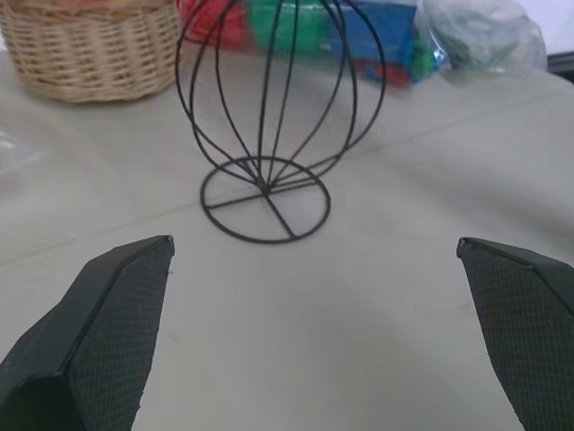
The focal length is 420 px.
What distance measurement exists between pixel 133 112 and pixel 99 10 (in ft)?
0.360

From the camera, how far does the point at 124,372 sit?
7.1cm

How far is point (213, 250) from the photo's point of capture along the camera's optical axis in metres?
0.344

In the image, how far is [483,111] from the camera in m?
0.587

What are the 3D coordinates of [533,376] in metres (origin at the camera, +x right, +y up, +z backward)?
(0.043, -0.028, -0.073)

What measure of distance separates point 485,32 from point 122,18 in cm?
55.2

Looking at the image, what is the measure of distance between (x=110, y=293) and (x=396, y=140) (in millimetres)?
468

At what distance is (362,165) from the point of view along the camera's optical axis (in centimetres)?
44.9

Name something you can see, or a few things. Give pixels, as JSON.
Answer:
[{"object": "stand", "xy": [272, 102]}]

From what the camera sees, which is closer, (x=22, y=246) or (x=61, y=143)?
(x=22, y=246)

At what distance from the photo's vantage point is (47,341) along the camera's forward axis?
0.193 feet

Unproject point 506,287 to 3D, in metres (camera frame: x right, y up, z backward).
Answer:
(0.043, -0.014, -0.082)

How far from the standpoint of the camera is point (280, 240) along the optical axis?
35.8cm

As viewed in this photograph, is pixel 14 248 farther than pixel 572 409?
Yes

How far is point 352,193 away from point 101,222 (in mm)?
233

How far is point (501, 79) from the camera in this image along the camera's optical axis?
670 mm

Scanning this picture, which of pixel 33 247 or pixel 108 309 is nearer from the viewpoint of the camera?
pixel 108 309

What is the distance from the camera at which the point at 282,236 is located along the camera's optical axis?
0.364 meters
